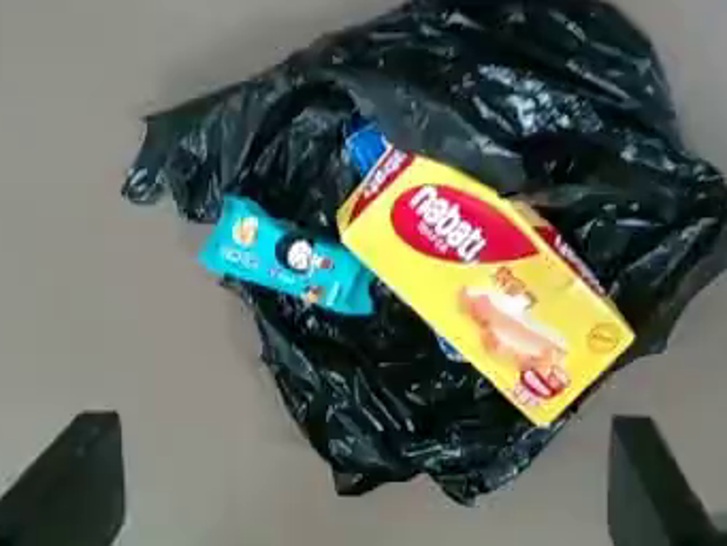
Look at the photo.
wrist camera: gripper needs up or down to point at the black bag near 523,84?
Up.
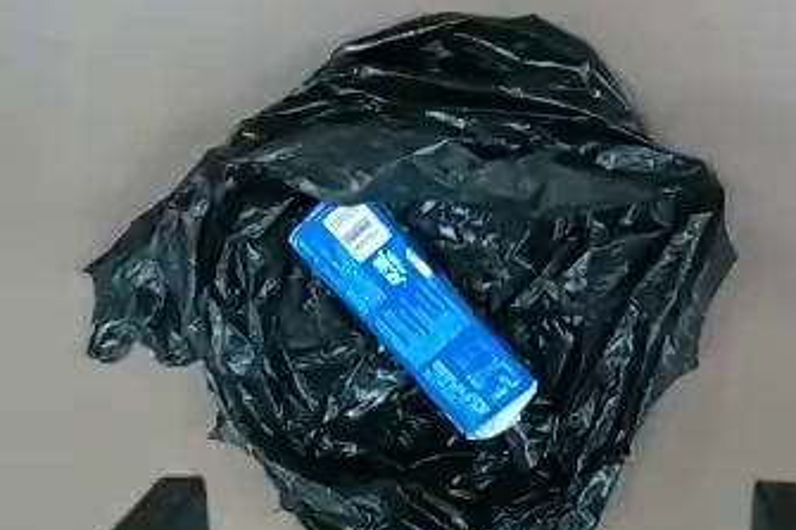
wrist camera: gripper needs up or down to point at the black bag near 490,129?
Up.
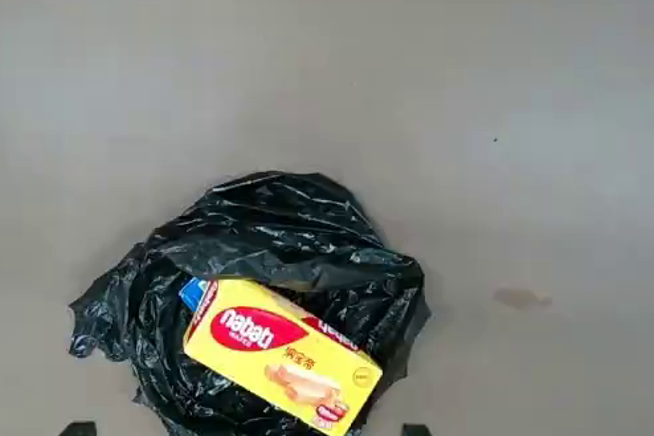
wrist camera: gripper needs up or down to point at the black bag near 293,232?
Up.
